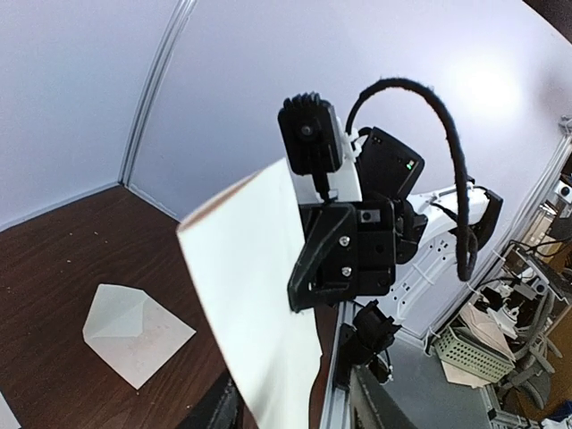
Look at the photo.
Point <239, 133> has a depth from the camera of 28.1 in.
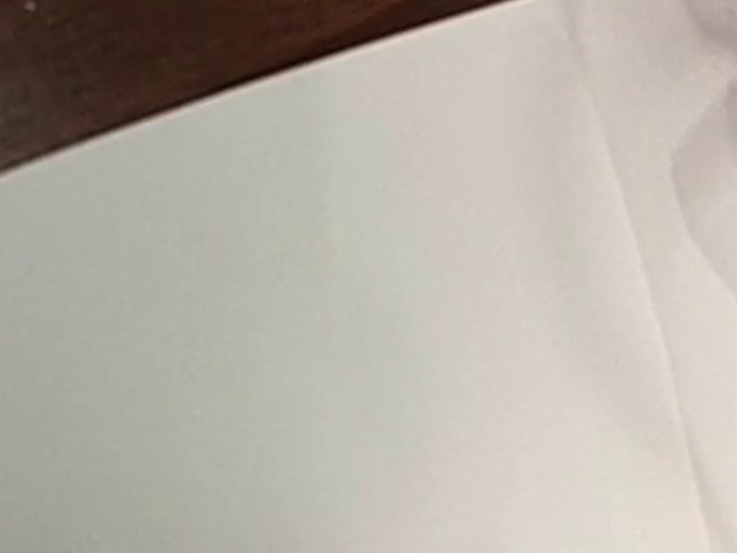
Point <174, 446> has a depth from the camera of 3.9 in.
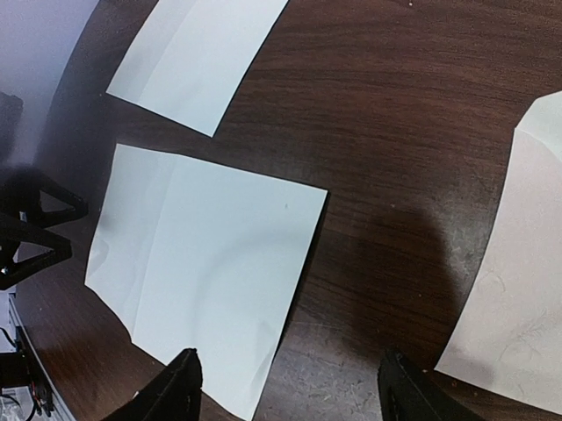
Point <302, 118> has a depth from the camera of 6.1 in.
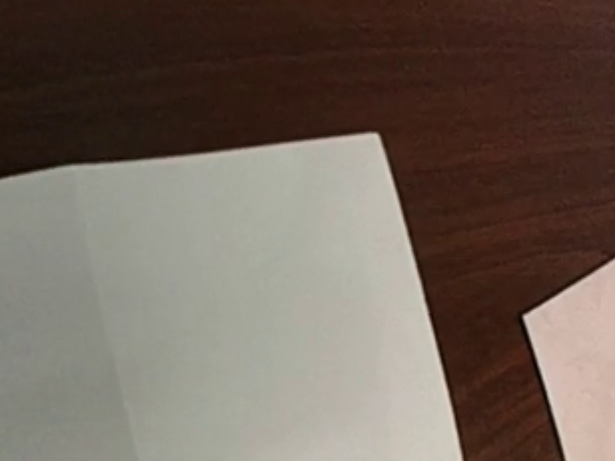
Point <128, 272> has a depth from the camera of 6.8 in.
